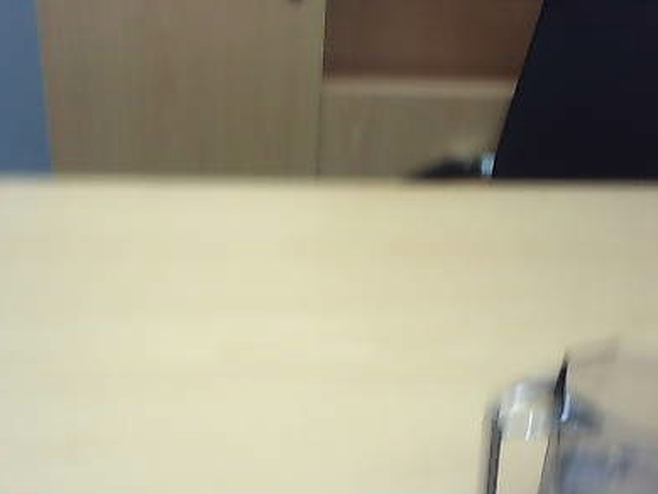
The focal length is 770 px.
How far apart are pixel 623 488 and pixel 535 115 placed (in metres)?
1.316

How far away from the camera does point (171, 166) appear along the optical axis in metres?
1.567

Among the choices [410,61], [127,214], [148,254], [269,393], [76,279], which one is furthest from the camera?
[410,61]

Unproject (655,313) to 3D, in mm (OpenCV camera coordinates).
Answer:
(269, 55, 635)

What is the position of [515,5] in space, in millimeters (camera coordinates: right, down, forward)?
(426, -549, 1825)

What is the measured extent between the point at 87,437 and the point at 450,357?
0.833ft

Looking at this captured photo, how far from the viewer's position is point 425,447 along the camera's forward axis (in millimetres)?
436

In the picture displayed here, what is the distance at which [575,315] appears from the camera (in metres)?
0.626

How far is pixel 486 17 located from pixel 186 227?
1.274m

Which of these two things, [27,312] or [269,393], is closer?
[269,393]

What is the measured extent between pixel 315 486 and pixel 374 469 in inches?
1.43

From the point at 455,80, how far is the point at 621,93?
1.432 feet

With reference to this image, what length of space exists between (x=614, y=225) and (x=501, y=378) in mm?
400

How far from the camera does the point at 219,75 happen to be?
1.523 metres

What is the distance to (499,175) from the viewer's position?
5.191ft

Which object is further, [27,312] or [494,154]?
[494,154]

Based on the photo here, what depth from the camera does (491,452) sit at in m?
0.306

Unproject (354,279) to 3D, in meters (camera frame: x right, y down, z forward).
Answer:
(0.022, 0.029, 0.669)

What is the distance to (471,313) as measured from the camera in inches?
24.18

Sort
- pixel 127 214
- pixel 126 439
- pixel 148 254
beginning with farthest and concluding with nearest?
pixel 127 214, pixel 148 254, pixel 126 439

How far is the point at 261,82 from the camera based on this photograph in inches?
60.54

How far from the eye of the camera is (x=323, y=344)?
21.71 inches

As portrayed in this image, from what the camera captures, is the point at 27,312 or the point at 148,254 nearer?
the point at 27,312
